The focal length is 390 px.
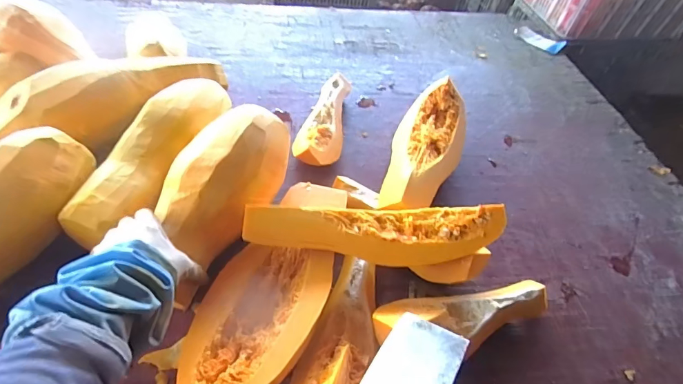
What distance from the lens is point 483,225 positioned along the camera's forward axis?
0.533 metres

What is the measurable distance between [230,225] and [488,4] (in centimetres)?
152.3

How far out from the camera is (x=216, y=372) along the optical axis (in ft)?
1.413

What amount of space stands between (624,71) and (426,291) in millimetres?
1324

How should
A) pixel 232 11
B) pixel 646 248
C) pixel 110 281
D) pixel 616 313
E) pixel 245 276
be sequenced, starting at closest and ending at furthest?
pixel 110 281
pixel 245 276
pixel 616 313
pixel 646 248
pixel 232 11

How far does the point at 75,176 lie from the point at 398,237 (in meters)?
0.465

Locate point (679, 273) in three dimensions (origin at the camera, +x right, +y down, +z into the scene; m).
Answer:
(0.552, 0.134, 0.639)

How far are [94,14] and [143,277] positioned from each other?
94.3 cm

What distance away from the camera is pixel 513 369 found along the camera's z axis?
1.734ft

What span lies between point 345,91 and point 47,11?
62.0 cm

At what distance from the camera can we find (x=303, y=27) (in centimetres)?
107.4

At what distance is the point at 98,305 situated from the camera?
0.341 metres

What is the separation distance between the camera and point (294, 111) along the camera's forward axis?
2.769ft

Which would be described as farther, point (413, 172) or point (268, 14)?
point (268, 14)

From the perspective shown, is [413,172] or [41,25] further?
[41,25]

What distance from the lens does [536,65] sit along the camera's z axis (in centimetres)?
103.7

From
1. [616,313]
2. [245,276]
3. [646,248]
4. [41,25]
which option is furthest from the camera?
[41,25]

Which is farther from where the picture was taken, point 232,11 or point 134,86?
point 232,11

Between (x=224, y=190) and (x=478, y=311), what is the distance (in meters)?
0.389

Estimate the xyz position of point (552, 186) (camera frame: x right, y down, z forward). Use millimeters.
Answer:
(409, -11, 758)

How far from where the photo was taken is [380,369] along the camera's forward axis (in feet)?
1.319

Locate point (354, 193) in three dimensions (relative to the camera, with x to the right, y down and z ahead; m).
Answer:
(0.023, 0.003, 0.661)

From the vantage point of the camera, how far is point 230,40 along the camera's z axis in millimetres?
997
